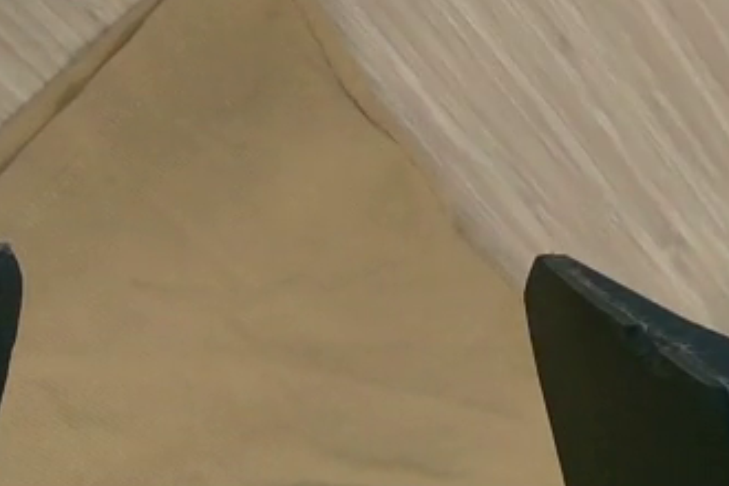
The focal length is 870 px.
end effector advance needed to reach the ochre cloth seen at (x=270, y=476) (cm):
3
